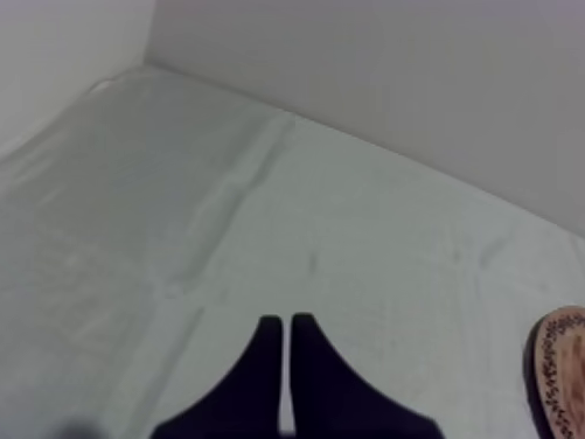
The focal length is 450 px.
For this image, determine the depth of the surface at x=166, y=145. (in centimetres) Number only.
49.3
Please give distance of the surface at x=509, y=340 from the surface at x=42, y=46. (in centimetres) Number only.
57.8
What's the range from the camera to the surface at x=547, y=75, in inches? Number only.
20.0
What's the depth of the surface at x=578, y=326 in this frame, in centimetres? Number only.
41.5
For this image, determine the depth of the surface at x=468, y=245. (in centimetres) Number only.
49.3
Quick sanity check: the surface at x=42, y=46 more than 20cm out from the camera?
Yes.
